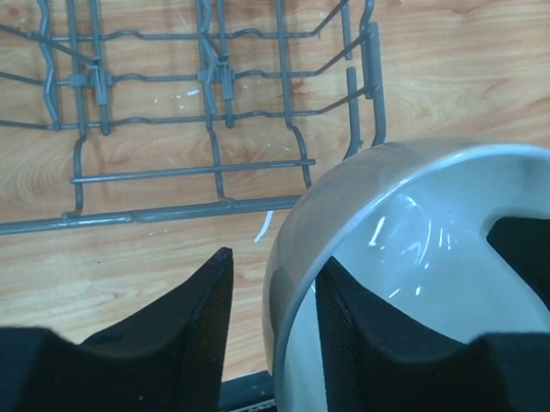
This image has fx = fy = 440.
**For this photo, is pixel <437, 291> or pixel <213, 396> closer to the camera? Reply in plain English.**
Looking at pixel <437, 291> and pixel <213, 396>, what sits nearer the lens is pixel <213, 396>.

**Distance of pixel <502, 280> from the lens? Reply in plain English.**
In camera coordinates, pixel <502, 280> has a depth of 6.4 in.

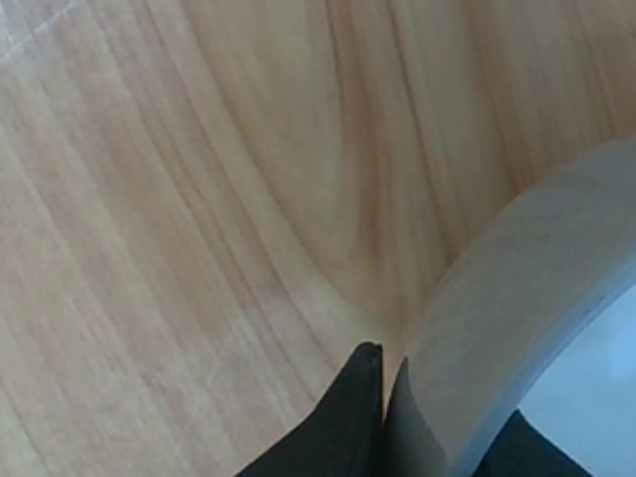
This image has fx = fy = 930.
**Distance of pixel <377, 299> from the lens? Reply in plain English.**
In camera coordinates, pixel <377, 299> has a depth of 7.0 in.

